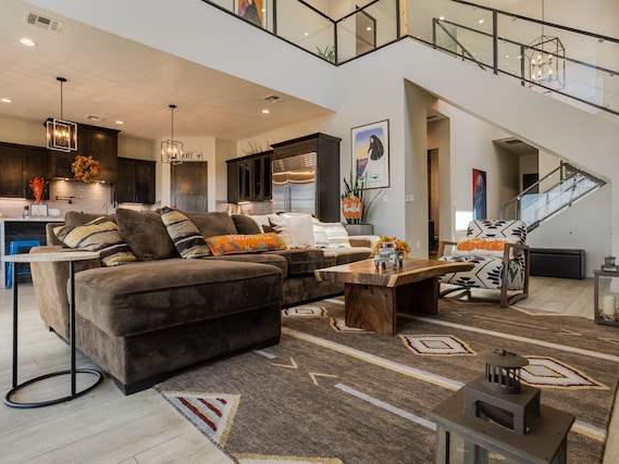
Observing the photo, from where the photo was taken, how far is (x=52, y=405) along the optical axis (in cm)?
156

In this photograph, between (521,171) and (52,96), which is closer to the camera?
(52,96)

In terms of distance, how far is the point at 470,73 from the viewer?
4.98m

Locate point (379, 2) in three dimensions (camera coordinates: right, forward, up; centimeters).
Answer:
(116, 576, 380)

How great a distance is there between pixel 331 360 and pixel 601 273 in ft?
7.48

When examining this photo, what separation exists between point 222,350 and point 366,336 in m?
1.01

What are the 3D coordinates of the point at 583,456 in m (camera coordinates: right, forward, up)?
(0.90, 1.12, -0.74)

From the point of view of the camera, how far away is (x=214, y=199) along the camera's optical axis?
8.31 metres

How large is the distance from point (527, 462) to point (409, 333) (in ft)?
6.46

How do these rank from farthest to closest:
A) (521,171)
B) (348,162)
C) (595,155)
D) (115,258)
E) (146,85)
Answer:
1. (521,171)
2. (348,162)
3. (146,85)
4. (595,155)
5. (115,258)

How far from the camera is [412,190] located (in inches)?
216

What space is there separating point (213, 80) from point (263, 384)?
4439 millimetres

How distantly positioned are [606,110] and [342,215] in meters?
3.81

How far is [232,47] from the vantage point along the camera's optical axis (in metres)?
4.70

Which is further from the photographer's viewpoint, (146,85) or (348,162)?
(348,162)

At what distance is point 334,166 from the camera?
6.10m

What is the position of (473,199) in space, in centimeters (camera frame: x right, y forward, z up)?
(372, 784, 74)

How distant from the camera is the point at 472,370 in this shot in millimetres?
1824

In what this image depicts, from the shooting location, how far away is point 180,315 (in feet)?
5.64

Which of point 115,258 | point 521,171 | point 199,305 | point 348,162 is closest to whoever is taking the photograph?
point 199,305

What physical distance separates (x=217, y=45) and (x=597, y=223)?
6.16 meters

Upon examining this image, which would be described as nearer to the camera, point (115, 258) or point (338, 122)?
point (115, 258)

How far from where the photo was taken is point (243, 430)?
1320 mm
